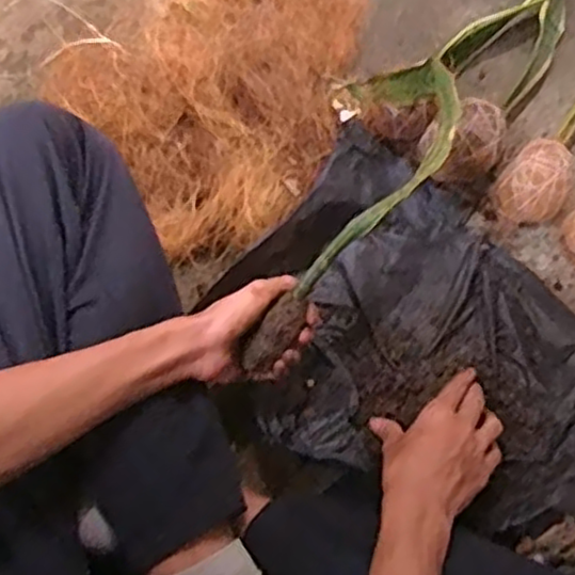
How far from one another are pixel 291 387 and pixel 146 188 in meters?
0.241

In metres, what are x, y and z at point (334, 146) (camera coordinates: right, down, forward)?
(0.046, -0.137, 0.723)

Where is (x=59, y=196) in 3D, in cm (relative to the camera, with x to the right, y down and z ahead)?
(-17.9, -7.2, 59.1)

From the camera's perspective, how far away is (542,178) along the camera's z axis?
27.74 inches

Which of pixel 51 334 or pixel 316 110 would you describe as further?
pixel 316 110

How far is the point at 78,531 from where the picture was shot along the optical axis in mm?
583

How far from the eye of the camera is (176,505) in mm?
601

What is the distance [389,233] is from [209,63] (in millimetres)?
242

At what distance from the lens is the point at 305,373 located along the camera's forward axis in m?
0.698

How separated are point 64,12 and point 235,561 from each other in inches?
23.41

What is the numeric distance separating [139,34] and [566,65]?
18.10 inches

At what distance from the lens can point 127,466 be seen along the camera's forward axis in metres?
0.603

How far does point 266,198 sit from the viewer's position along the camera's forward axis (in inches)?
28.12

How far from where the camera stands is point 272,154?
707mm

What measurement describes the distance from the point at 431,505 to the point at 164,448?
0.701 ft

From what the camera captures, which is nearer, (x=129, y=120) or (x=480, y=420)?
(x=480, y=420)

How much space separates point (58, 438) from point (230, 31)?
1.423ft

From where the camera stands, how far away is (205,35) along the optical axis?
0.749 m

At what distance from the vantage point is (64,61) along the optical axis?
0.763m

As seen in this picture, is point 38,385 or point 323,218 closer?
point 38,385

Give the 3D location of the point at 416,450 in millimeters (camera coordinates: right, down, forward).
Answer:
(103, 129, 598)

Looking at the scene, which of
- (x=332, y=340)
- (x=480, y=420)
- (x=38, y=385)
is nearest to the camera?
(x=38, y=385)

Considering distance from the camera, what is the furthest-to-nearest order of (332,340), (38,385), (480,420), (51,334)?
(332,340)
(480,420)
(51,334)
(38,385)
